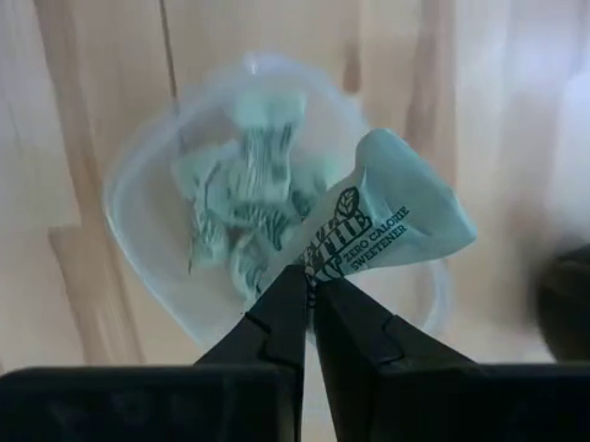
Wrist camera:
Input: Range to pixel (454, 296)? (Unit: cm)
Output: About 25.1 cm.
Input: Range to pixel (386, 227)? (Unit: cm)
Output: About 9.4 cm.
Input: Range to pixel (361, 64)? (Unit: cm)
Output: About 19.1 cm.
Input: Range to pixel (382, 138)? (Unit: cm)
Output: About 9.7 cm.
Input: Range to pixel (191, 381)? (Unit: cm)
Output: About 3.4 cm.
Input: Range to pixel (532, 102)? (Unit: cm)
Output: About 23.4 cm.
